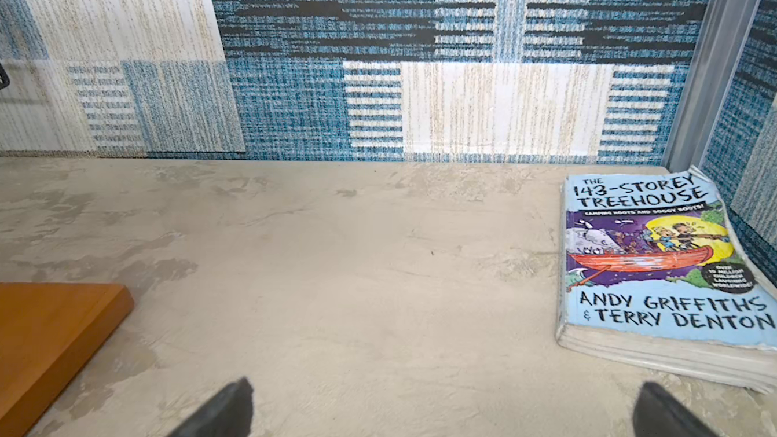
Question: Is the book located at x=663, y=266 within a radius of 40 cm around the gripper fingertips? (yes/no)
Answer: Yes.

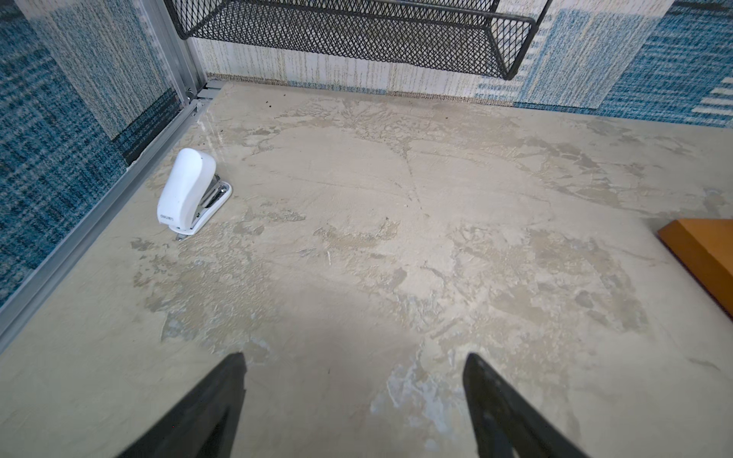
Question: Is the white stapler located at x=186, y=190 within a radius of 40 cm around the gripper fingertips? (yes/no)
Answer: Yes.

